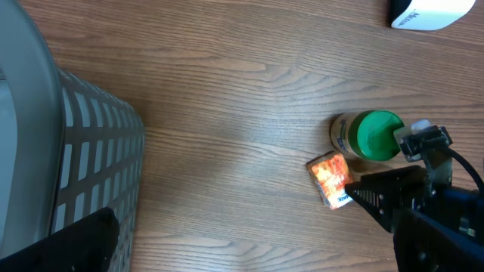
How wide does the orange packet measure? Tell me briefly. Answer: The orange packet measures 5.3 centimeters across.
Work out how far the round green-lidded jar is from the camera's viewpoint. Tell me briefly. Answer: Along the camera's viewing axis, the round green-lidded jar is 30.8 centimeters out.
I'd like the real length of the orange packet, please. Tell me briefly. Answer: The object referred to as the orange packet is roughly 7.9 centimeters long.
